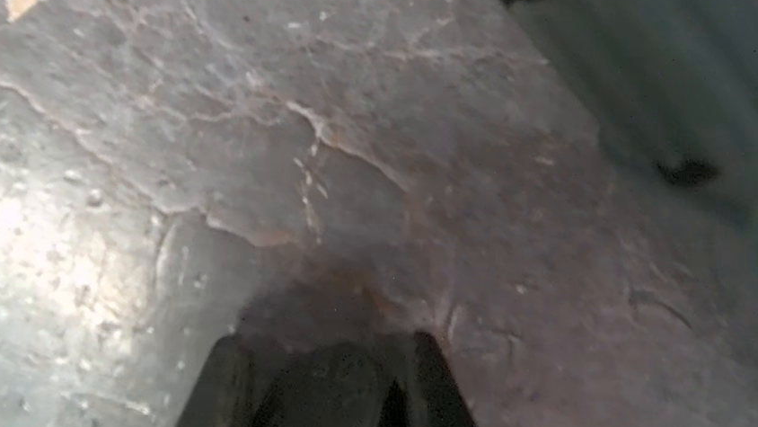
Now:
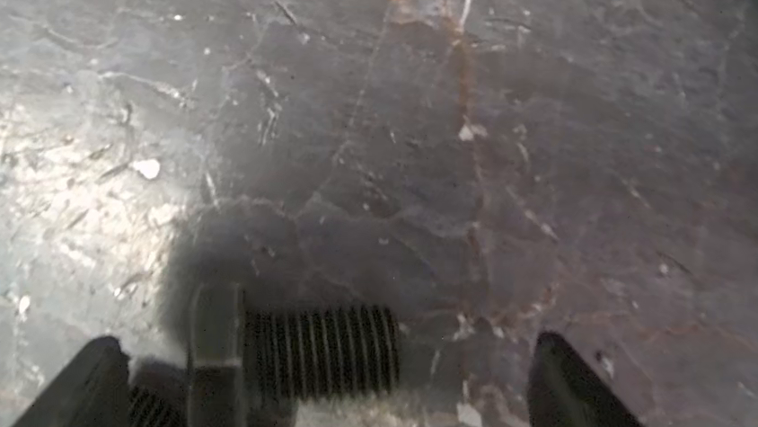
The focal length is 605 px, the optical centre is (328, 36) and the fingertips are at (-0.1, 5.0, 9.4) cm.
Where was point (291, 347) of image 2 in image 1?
out of view
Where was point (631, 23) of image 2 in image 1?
[620, 331]
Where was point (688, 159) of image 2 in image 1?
out of view
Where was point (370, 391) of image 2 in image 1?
out of view
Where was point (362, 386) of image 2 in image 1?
out of view
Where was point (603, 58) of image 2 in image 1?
[592, 366]
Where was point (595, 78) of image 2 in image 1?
[585, 386]
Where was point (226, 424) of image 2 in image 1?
out of view
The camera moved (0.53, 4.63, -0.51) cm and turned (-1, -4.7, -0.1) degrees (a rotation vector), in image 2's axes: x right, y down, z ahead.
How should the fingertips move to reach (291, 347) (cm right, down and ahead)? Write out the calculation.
In image 1: out of view, so can't triangulate
Estimated depth ≈ 10.0 cm
Right of the camera ≈ -0.6 cm
Down from the camera ≈ 4.8 cm
Offset = (right, down, depth) − fingertips = (-0.6, 4.8, 10.0) − (-0.1, 5.0, 9.4) = (-0.5, -0.2, 0.6) cm
Would the fingertips close on that exact spot? maybe
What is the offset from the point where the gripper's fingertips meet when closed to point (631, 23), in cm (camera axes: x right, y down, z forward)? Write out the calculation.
In image 1: (620, 331)
Lens distortion: small
Corrected for the turn = (620, 331) rotated by (1, 4.7, 0.1) degrees = (680, 331)
Parallax in y = 331 − 23 = 308 px
Pixels from centre = 331 − 36 = 295 px
Depth = (focal length × move down − pixels from centre × move ahead) / parallax = (605 × 4.63 − 295 × (-0.51)) / 308 = (2801.15 − (-150.45)) / 308 = 2951.6 / 308 = 9.6 cm
Right of the camera = (x − centre x) × depth / focal length = (631 − 328) × 9.6 / 605 = 4.8 cm
Down from the camera = (y − centre y) × depth / focal length = (23 − 36) × 9.6 / 605 = -0.2 cm
Offset = (right, down, depth) − fingertips = (4.8, -0.2, 9.6) − (-0.1, 5.0, 9.4) = (4.9, -5.2, 0.2) cm
Would the fingertips close on that exact spot? no
